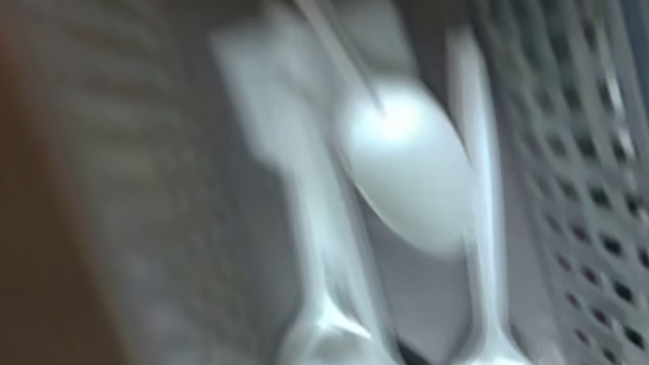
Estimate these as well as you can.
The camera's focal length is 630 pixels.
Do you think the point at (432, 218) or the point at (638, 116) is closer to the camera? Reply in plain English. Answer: The point at (638, 116) is in front.
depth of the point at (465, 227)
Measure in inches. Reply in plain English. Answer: 9.0 inches.
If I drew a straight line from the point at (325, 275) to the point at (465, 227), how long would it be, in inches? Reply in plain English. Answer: 2.1 inches
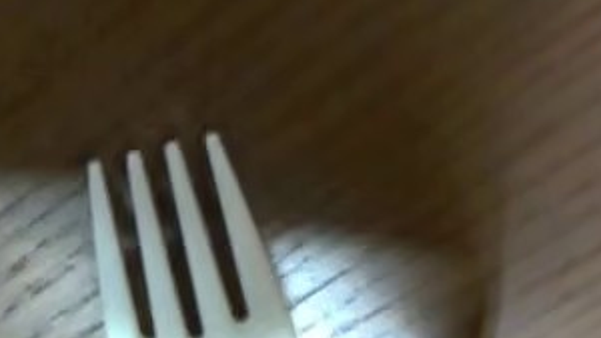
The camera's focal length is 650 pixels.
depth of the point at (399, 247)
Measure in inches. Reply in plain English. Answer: 3.8 inches.
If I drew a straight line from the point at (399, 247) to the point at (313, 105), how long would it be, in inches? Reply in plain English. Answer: 1.0 inches
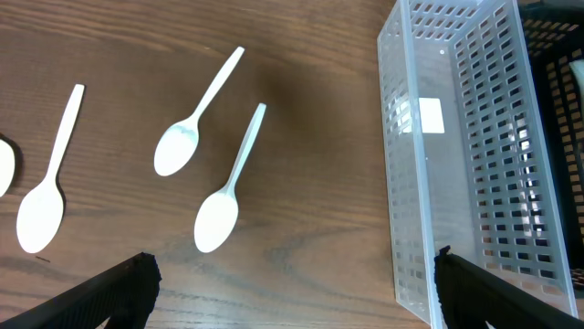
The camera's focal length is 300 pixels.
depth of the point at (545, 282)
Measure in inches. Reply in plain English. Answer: 10.4 inches.
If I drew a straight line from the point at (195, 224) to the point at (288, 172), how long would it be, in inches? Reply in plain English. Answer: 4.3 inches
